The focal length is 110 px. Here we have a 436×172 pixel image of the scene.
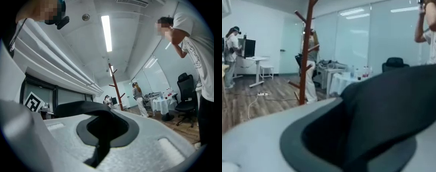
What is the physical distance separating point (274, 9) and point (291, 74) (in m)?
2.752

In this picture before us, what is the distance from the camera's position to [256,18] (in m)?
3.159

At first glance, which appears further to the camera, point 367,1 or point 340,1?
point 340,1

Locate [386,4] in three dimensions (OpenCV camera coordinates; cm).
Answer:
(132.1, -176.2, 182.4)

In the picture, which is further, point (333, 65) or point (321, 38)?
point (321, 38)

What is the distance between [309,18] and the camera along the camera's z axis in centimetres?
58.4

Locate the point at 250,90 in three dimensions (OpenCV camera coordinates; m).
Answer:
(-2.038, 0.244, 2.756)

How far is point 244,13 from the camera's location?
2.838 meters

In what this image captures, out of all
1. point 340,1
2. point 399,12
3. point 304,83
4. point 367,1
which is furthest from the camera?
point 340,1

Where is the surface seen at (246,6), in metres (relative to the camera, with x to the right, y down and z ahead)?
(-3.011, -2.441, 2.773)

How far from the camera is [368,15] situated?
86.61 inches

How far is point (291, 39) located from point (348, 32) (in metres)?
2.676

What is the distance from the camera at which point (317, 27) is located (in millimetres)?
3644

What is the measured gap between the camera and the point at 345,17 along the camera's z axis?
269.6 cm

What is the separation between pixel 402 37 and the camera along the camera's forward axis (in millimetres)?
1815

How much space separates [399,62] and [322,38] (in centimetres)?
258.3

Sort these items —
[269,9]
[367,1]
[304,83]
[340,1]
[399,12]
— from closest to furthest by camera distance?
[304,83]
[399,12]
[367,1]
[340,1]
[269,9]

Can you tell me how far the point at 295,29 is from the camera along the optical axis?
4.247 meters

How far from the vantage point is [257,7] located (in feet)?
9.894

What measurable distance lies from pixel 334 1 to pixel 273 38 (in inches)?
105.85

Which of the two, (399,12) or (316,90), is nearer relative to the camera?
(399,12)

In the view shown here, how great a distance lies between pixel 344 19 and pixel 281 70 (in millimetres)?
3176

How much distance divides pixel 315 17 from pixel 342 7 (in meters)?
1.372
